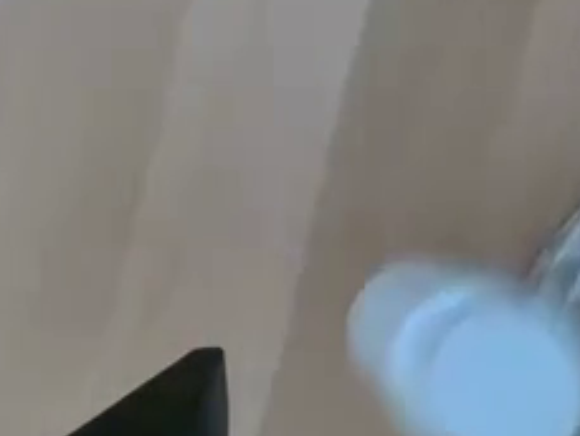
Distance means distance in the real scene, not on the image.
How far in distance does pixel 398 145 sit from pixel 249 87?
0.045 metres

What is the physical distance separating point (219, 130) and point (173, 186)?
2.0 centimetres

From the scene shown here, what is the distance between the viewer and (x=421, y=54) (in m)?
0.233

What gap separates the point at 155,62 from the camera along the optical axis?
0.222 metres

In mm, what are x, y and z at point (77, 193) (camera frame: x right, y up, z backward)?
(-56, 6, -221)

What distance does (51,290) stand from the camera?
22.2 centimetres

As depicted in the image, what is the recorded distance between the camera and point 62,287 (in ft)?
0.730

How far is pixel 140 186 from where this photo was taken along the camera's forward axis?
22.4 centimetres

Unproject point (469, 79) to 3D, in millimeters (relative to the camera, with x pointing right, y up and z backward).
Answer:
(52, 40, -235)

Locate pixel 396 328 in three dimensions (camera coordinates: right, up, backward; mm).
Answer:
(25, -26, -191)

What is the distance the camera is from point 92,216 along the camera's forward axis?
22.3 centimetres

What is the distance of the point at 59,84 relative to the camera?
219 millimetres

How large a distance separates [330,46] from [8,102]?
87 mm

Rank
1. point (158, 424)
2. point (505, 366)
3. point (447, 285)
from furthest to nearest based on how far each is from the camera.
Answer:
point (447, 285) > point (505, 366) > point (158, 424)

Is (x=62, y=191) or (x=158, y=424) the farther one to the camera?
(x=62, y=191)

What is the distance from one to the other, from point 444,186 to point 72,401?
0.393ft

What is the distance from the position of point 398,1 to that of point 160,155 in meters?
0.079

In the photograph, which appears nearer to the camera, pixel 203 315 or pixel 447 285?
pixel 447 285

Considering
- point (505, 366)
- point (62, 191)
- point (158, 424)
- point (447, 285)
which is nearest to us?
point (158, 424)

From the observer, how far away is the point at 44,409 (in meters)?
0.224

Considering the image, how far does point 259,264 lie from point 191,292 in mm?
20

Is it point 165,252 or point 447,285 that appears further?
point 165,252

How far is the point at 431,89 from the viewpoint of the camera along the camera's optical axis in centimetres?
23.4
